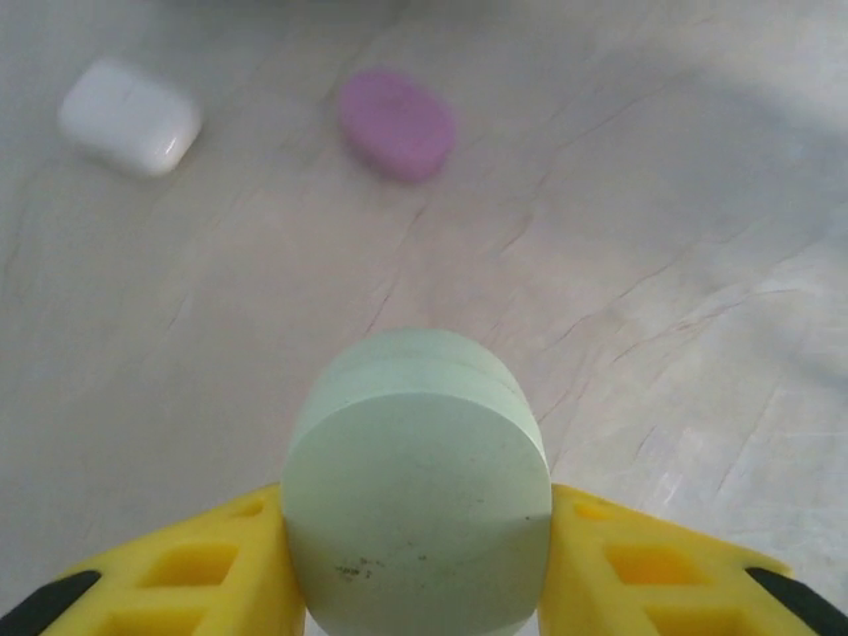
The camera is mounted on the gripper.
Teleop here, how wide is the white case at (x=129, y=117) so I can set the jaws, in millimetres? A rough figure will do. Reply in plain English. Somewhere near 59 millimeters.
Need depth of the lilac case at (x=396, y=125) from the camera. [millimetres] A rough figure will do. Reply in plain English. Around 244 millimeters.
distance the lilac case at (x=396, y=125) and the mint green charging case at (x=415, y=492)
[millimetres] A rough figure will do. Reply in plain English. Roughly 208 millimeters in a straight line.
